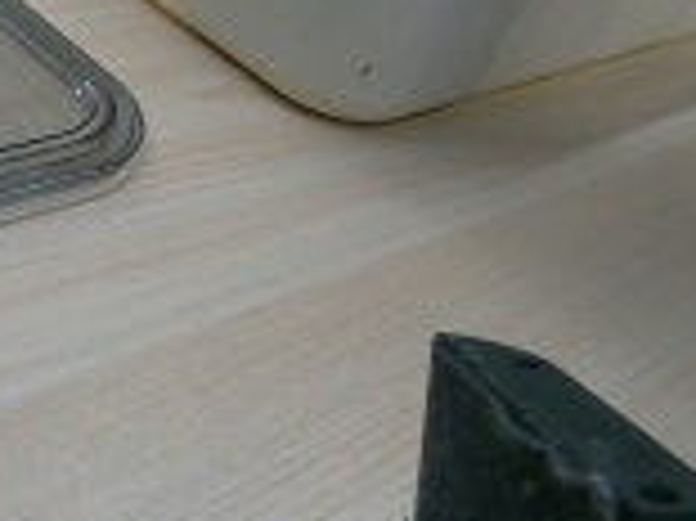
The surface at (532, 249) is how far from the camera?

25.5 cm.

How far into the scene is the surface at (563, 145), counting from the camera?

30.9 cm.

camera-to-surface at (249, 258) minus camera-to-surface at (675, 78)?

-17.4 cm.

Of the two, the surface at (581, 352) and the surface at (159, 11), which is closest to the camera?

The surface at (581, 352).

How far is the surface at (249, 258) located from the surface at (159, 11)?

11.5 cm.

